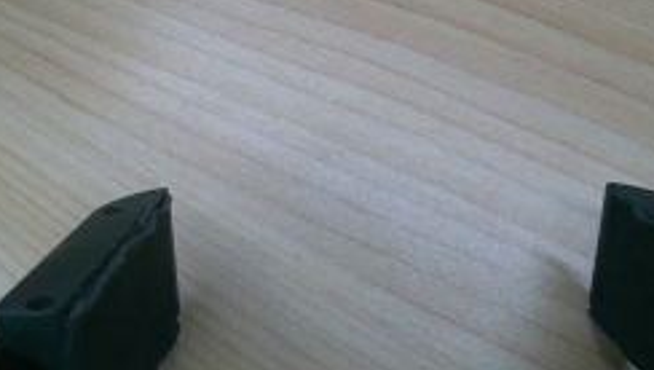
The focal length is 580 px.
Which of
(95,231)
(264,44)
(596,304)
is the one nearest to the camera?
(95,231)

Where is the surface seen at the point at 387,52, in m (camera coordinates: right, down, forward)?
(0.014, -0.030, 0.132)

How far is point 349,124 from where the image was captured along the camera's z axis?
0.400ft

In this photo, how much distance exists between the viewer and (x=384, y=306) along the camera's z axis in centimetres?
10.3

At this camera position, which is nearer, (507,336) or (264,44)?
(507,336)

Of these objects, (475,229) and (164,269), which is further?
(475,229)

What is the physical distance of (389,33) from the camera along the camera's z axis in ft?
0.441

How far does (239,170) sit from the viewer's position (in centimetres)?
11.7

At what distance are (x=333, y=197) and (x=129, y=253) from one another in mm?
49

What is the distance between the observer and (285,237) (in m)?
0.110

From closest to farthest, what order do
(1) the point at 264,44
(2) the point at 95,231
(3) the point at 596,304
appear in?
1. (2) the point at 95,231
2. (3) the point at 596,304
3. (1) the point at 264,44

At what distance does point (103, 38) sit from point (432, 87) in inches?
3.01

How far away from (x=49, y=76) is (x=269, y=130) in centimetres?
5.2

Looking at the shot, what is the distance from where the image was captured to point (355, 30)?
13.5cm

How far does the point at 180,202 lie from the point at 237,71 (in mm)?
34

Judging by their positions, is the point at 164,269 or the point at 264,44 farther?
the point at 264,44

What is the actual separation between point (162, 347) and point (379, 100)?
0.067m

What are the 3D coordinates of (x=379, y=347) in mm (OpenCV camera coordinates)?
(9, 28, 99)

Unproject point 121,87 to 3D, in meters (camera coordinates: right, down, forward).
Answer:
(-0.045, -0.022, 0.128)

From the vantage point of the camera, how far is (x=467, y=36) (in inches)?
5.26

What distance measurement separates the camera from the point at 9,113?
0.125 m

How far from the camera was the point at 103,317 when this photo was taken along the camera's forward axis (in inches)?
2.54

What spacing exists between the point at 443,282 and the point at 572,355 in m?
0.024
